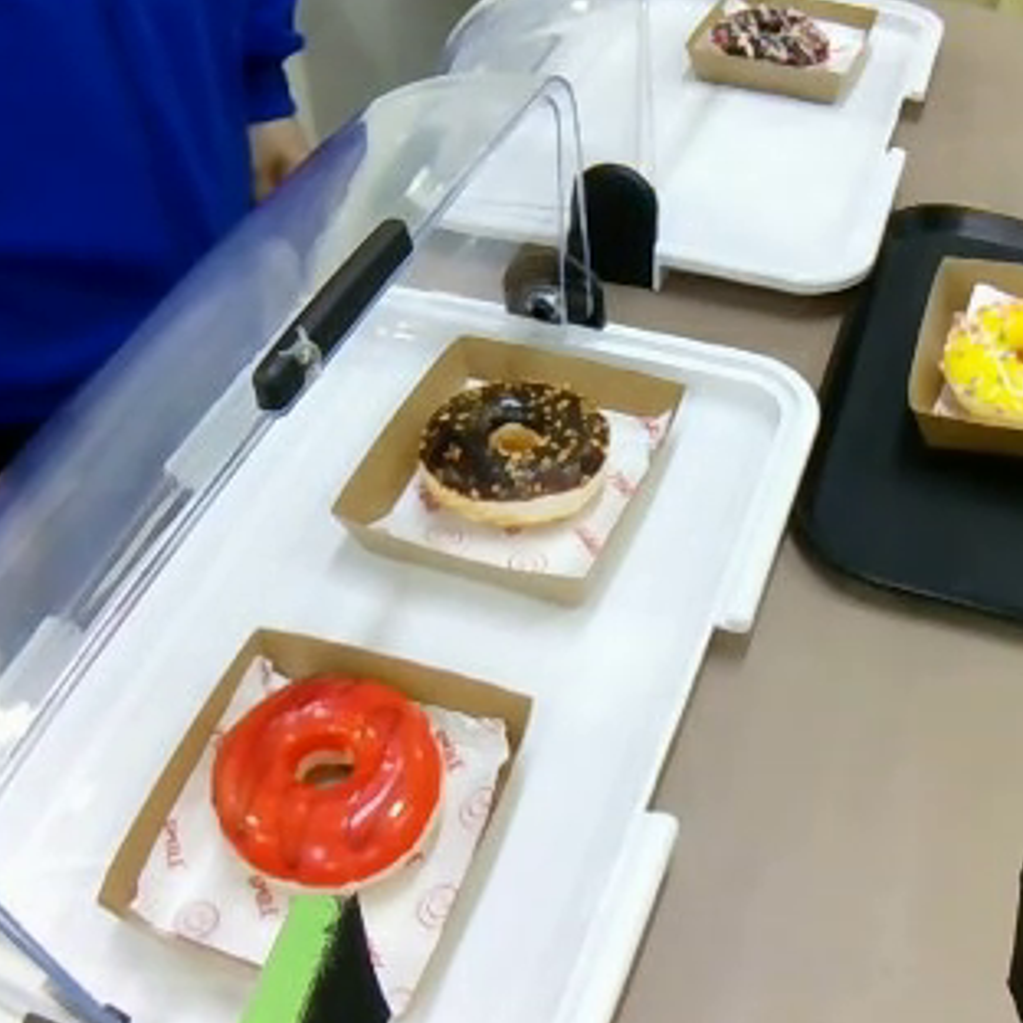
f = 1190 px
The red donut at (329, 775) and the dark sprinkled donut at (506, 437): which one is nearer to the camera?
The red donut.
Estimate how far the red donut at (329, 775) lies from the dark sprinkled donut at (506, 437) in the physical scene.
20.2 cm.
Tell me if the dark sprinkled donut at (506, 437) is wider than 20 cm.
Nope.
